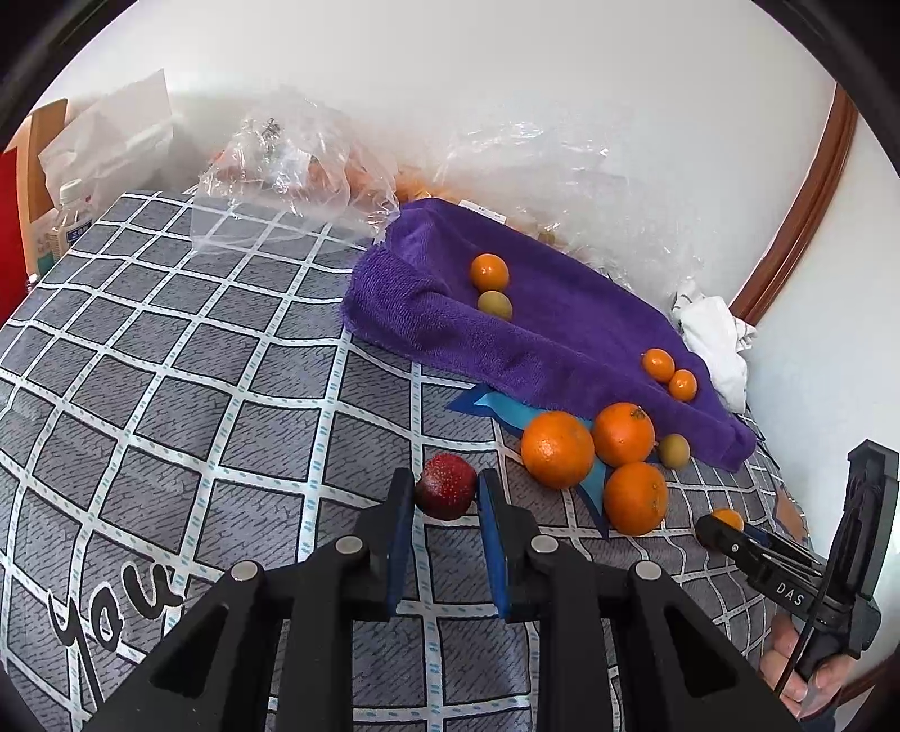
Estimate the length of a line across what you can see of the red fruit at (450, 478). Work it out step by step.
Real size ≈ 2.3 cm
Edge pixels: (433, 517), (460, 457)
Size in the image = √((460 - 433)² + (517 - 457)²) = 66 px
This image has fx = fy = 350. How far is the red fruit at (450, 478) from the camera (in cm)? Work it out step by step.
Depth = focal length × real size / size in the image = 350 × 2.3 / 66 = 12.2 cm
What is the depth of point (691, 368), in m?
0.324
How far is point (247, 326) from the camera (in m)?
0.159
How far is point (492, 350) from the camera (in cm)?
18.4
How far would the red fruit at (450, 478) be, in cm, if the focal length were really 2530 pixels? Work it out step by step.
Depth = focal length × real size / size in the image = 2530 × 2.3 / 66 = 88.2 cm
